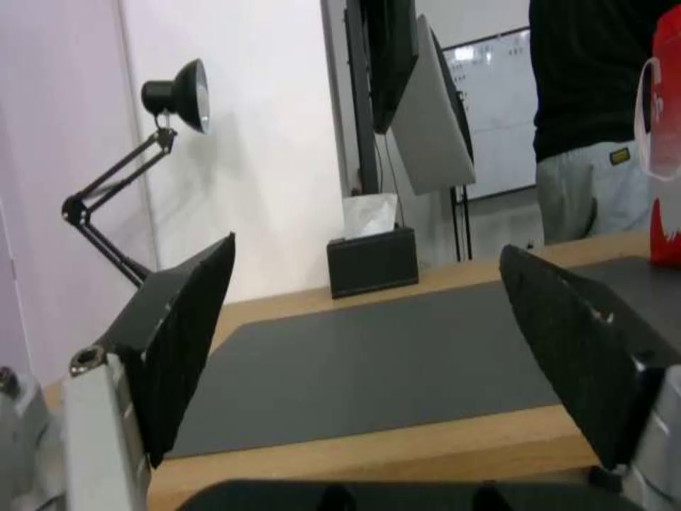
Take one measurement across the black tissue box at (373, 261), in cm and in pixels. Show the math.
True size ≈ 19.4 cm
Edge pixels: (329, 270), (416, 254)
Size in the image = √((416 − 329)² + (270 − 254)²) = 88 px
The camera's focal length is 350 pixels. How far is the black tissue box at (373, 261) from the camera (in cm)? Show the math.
Distance = focal length × true size / size in the image = 350 × 19.4 / 88 = 77.2 cm
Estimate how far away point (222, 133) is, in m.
0.944
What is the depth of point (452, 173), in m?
1.959
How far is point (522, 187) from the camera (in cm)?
283.3
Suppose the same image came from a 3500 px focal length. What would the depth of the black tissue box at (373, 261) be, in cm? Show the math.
Distance = focal length × true size / size in the image = 3500 × 19.4 / 88 = 771.6 cm
